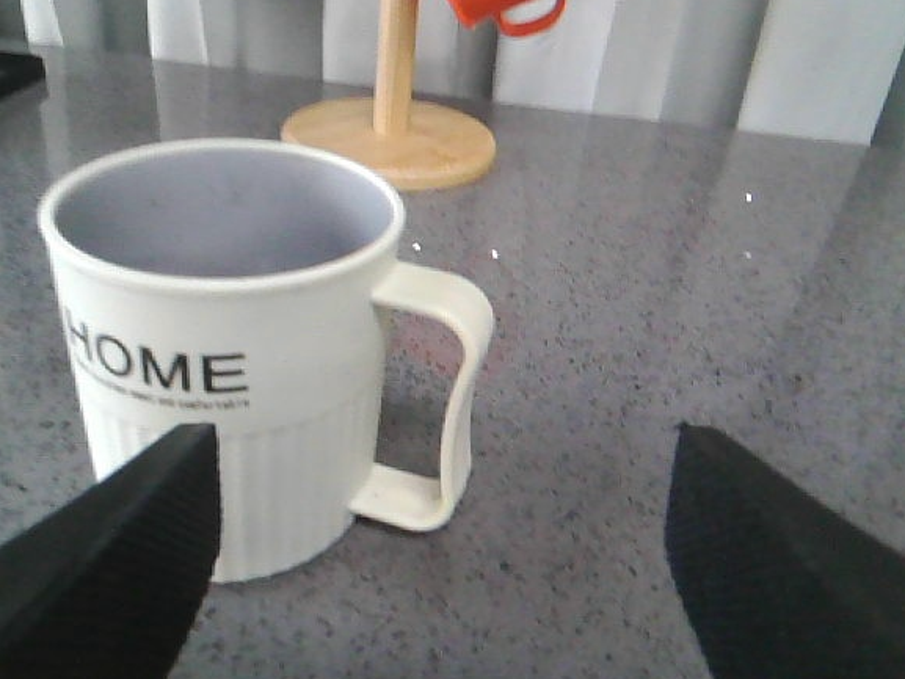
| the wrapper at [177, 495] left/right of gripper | wrapper not found |
| pixel of the cup | [221, 361] |
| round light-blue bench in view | N |
